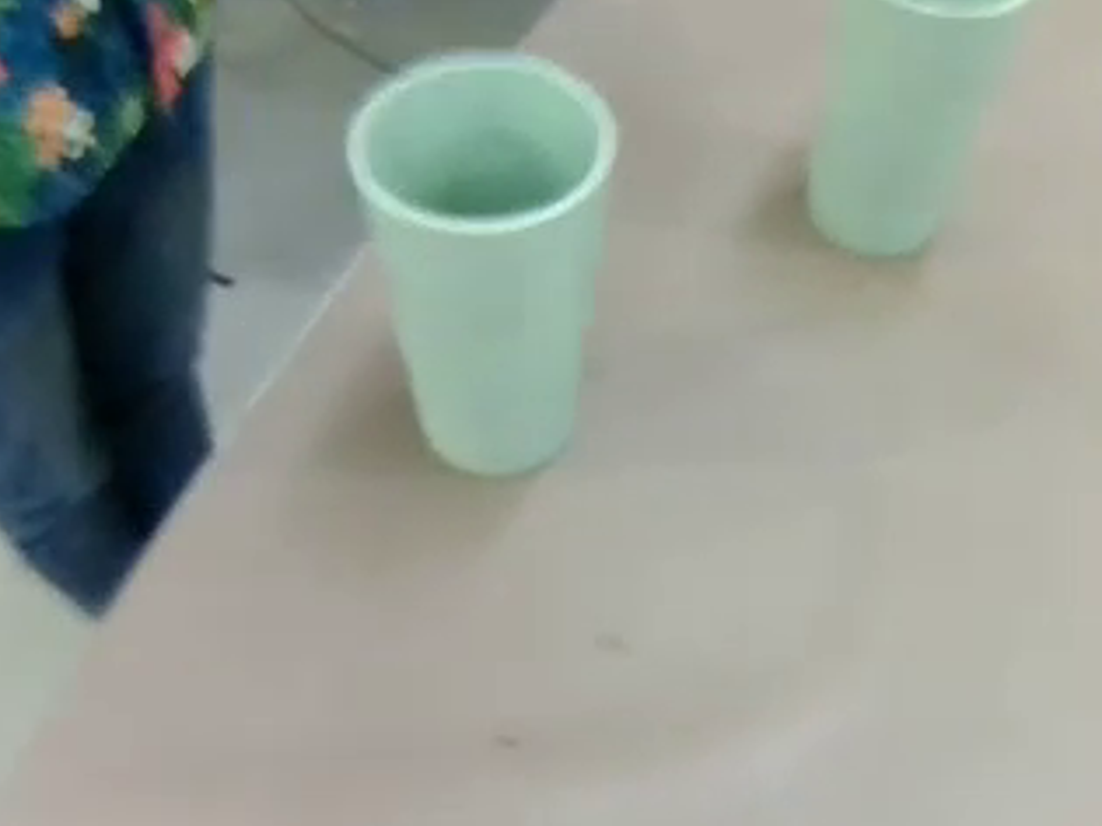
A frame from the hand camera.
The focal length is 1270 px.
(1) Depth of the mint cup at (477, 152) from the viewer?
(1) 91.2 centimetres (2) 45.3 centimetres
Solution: 2
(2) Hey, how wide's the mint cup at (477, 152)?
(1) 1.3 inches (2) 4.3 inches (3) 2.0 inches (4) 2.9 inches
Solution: 4
